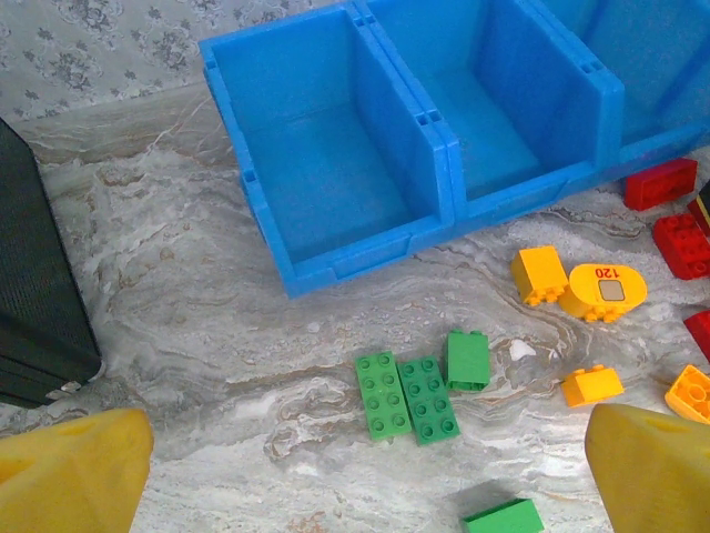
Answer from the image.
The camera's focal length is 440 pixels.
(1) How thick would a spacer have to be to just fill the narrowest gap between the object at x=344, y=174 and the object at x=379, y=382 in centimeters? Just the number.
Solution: 6
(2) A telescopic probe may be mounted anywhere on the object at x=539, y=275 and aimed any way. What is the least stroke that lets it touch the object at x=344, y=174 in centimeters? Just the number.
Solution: 6
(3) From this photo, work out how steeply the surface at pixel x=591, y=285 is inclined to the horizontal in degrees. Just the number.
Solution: 2
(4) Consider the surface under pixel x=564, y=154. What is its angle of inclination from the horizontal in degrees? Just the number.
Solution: 89
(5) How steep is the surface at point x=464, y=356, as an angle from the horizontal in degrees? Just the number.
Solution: 2
